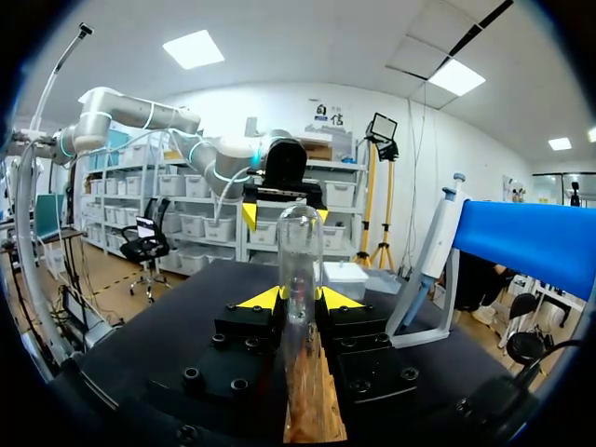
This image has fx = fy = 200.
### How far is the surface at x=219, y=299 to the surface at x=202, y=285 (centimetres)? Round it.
9 centimetres

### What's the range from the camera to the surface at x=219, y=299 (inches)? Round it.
16 inches

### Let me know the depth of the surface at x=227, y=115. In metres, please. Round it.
2.25 metres

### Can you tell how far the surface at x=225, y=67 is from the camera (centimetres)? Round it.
181 centimetres

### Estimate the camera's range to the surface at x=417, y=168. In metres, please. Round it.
2.26 metres

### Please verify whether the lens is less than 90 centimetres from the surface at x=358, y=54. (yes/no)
No

